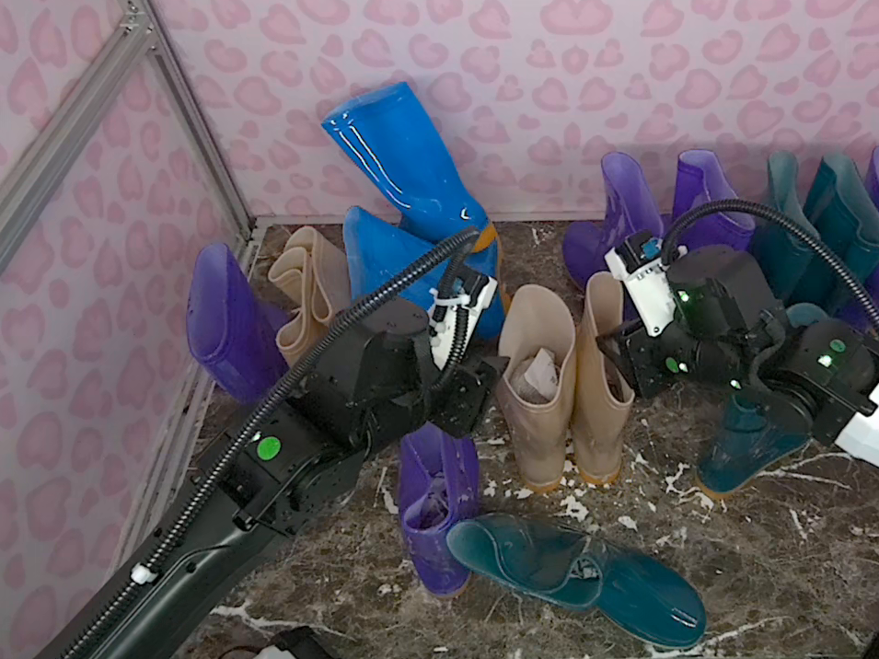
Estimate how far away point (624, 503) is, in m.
0.904
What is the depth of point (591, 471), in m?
0.895
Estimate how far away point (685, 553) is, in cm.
86.0
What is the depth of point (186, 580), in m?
0.414
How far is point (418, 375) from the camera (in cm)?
49.6
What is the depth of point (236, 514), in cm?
42.6
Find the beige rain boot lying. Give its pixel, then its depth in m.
(537, 359), 0.811 m
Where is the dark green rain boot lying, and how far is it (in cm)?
(641, 596), 77.3 cm
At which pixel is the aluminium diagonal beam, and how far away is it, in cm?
(104, 67), 86.6 cm
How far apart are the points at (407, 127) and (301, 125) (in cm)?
26.9
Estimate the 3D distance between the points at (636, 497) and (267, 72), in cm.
82.7
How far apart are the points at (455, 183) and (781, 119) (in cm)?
54.1
